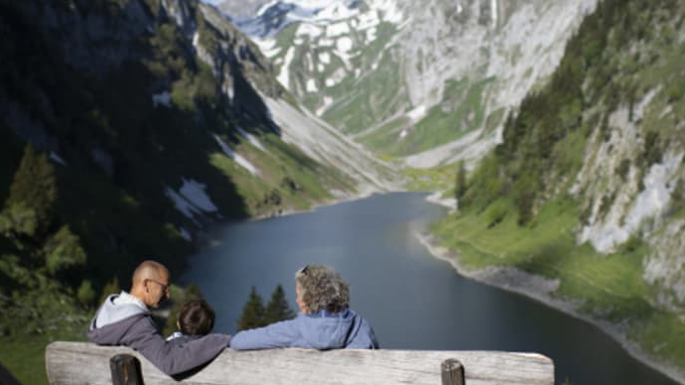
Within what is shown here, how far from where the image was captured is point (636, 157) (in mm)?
71962

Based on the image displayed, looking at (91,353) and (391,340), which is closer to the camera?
(91,353)

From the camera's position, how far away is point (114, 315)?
23.1ft

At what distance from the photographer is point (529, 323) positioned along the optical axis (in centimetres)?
6022

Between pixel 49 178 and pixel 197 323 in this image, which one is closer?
pixel 197 323

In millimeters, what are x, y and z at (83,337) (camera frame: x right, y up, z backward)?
(-20390, -11503, -45862)

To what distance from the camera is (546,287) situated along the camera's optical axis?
70.5 m

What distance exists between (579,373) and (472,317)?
57.1 feet

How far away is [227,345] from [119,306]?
1.59 m

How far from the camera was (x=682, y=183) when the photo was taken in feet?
205

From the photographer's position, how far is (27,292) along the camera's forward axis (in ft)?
163

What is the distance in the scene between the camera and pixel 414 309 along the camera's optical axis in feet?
222

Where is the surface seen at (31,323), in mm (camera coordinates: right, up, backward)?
(-24561, -10414, -46034)

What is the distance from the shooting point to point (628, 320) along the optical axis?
55662 mm

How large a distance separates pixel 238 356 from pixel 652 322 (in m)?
56.9

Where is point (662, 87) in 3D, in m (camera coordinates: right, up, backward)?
(41.82, 13.66, -74.34)

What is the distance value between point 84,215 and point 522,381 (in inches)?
3101

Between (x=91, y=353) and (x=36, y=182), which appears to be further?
(x=36, y=182)

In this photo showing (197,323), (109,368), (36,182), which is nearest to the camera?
(109,368)

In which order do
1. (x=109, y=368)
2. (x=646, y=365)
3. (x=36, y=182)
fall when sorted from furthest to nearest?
(x=36, y=182), (x=646, y=365), (x=109, y=368)

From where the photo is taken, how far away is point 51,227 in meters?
60.5

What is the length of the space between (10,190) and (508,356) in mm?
67068

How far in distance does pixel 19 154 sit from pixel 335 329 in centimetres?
7928
